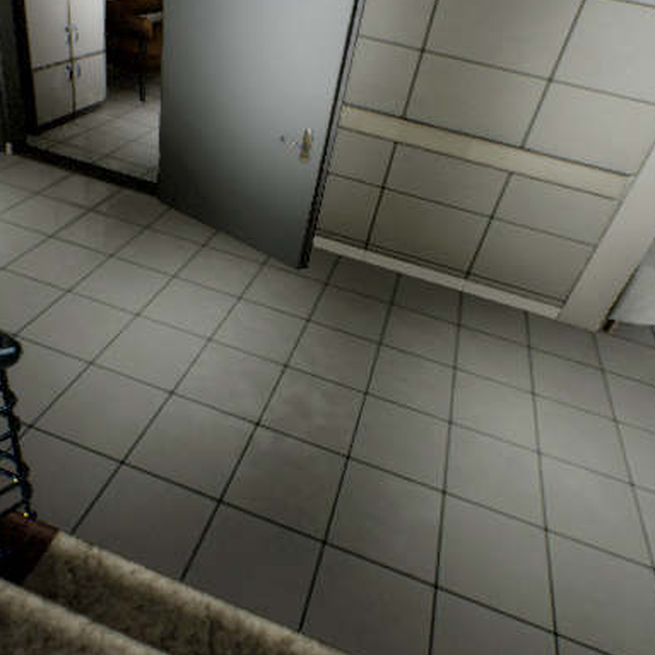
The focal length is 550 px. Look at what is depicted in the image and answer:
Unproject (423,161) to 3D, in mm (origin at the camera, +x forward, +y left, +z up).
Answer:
(3927, -671, 1208)

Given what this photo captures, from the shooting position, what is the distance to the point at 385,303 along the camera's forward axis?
13.3 feet

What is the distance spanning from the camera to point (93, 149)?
512cm

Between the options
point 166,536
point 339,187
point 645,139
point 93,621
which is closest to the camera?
point 93,621

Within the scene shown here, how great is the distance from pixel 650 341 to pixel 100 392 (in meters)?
3.99

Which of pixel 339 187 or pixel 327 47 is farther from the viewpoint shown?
pixel 339 187

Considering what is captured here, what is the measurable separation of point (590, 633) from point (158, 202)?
4050 millimetres

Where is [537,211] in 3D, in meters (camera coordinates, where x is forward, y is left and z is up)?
(3.95, -1.46, 0.84)

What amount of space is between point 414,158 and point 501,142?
23.1 inches

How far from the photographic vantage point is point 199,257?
4033mm

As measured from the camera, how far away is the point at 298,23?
10.5ft

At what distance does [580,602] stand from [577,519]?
17.8 inches

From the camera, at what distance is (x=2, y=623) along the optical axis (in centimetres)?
165

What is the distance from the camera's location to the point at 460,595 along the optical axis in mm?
2457

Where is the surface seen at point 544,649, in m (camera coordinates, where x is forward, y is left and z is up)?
(2.37, -0.86, -1.28)

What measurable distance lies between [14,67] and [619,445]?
537 centimetres

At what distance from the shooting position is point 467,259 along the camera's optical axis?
4283 mm

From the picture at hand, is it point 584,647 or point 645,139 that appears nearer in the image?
point 584,647

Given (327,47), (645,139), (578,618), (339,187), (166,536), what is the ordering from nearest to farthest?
(166,536) < (578,618) < (327,47) < (645,139) < (339,187)

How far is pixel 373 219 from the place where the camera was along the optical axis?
427 cm

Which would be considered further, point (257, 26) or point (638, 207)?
point (638, 207)

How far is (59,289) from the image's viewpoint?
11.2ft

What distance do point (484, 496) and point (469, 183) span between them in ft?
7.10
